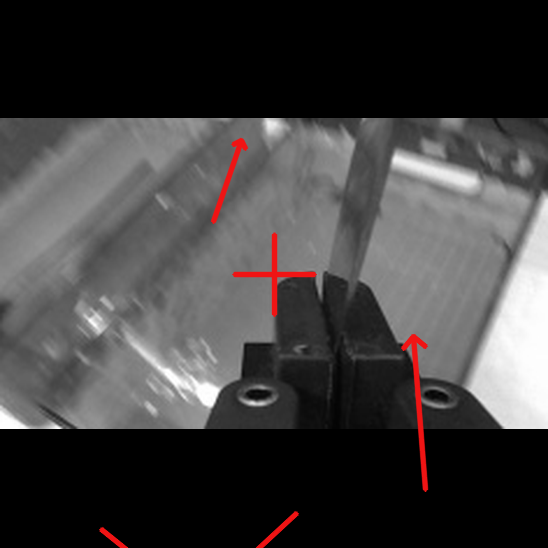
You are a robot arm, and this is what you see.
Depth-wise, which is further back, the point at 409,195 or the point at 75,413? The point at 409,195.
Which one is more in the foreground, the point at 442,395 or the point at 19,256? The point at 442,395.
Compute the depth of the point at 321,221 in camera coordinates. About 14 inches.
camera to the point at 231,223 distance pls About 12 inches.
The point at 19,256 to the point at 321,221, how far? About 9 inches.
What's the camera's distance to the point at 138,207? About 11 inches.
